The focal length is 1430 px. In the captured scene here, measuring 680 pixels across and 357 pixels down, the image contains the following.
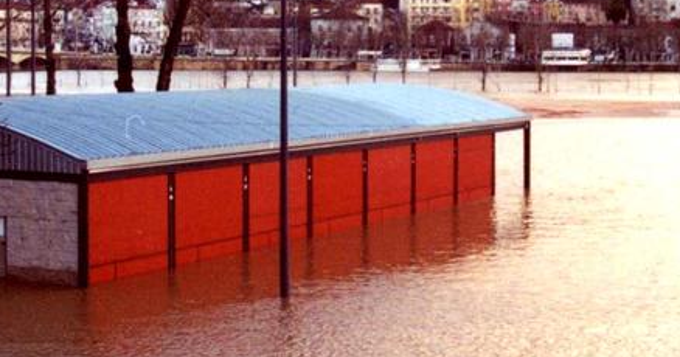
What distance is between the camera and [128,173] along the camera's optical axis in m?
26.1

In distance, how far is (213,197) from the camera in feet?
94.6

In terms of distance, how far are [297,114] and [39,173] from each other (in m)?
9.25

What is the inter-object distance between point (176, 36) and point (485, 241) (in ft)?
52.2

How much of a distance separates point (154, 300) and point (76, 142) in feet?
11.4

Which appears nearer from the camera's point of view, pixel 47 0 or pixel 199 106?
pixel 199 106

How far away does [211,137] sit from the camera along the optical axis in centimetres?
2852

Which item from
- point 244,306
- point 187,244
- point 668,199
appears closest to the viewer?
point 244,306

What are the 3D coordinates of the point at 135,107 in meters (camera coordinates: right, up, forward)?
(-4.37, 1.52, 30.96)

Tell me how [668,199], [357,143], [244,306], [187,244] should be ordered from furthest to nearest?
[668,199]
[357,143]
[187,244]
[244,306]

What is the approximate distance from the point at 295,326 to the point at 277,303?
2.01m

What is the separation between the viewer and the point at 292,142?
30.6 metres

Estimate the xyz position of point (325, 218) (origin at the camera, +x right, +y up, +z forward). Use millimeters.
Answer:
(-329, -902, 32641)

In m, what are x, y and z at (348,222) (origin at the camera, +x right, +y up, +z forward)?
(0.21, -1.04, 33.55)

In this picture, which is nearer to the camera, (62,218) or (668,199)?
(62,218)

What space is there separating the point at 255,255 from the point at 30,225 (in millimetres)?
5151

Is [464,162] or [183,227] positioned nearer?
[183,227]

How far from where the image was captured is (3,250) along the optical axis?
26483mm

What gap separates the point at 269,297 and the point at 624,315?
6115 millimetres

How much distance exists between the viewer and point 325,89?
39.2m

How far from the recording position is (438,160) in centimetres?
3763

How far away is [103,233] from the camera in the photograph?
1023 inches

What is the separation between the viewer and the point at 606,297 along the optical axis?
2477cm
